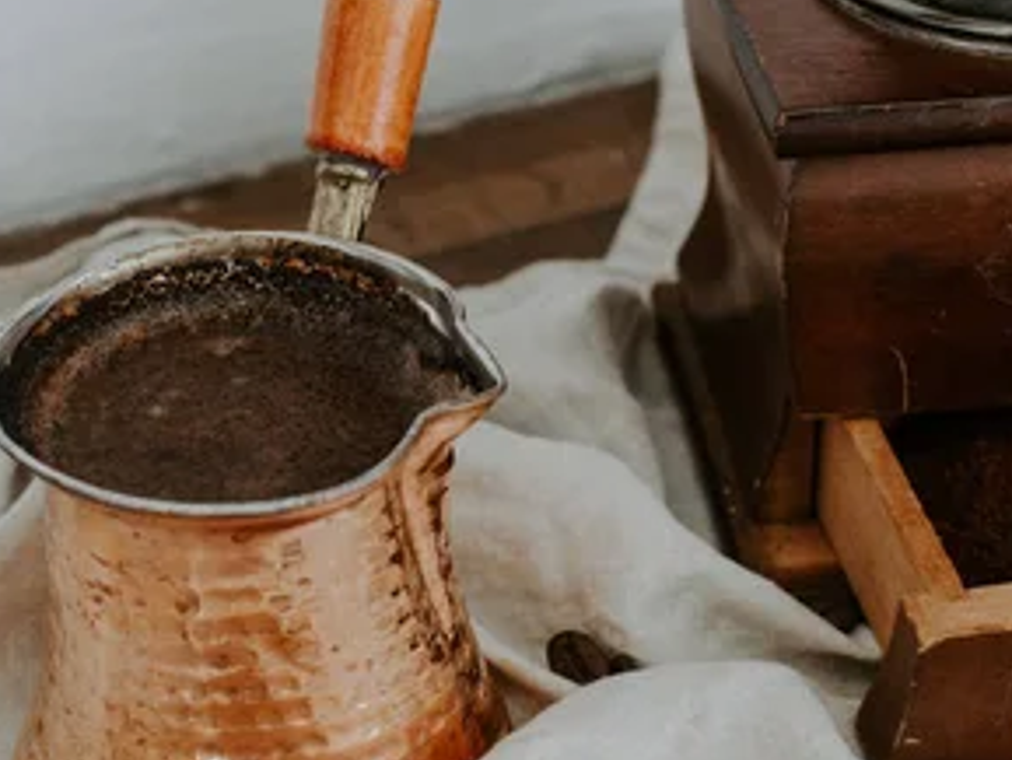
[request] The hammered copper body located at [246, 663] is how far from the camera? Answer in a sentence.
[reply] The photo places the hammered copper body located at [246, 663] at a depth of 23 in.
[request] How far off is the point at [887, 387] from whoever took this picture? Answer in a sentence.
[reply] Along the camera's viewing axis, the point at [887, 387] is 26 in out.
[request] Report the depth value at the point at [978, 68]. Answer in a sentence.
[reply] The estimated depth of the point at [978, 68] from the camera is 25 in.
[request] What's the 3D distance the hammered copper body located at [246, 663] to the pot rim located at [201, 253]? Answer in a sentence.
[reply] The distance of the hammered copper body located at [246, 663] from the pot rim located at [201, 253] is about 3 in.
